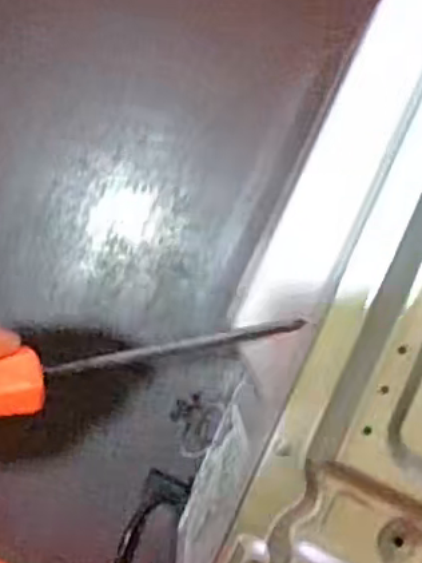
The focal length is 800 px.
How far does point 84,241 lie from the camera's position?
61.3cm

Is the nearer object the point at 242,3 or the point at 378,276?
the point at 378,276

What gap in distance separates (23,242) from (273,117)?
8.53 inches

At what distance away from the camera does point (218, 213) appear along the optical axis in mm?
621

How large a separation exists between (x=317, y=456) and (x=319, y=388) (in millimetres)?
30

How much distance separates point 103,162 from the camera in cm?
61.6

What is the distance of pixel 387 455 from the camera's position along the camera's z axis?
14.64 inches

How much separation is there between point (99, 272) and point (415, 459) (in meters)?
0.31

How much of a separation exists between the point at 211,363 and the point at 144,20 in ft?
0.90

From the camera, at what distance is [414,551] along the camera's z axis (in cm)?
37.7

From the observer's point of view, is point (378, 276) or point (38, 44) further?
point (38, 44)

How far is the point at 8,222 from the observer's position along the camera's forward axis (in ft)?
2.01

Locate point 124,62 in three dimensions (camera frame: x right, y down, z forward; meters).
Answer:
(-0.068, -0.174, 0.619)

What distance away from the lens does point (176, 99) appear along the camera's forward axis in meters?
0.62

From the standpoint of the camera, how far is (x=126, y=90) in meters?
0.62

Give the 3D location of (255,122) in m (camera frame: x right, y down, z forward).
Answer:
(0.035, -0.124, 0.617)

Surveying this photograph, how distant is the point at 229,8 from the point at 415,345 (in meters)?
0.36

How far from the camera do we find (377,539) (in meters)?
0.38

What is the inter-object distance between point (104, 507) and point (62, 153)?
0.876 ft

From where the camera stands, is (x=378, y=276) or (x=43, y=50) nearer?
(x=378, y=276)

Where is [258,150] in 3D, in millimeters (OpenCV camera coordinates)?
(37, -102, 619)
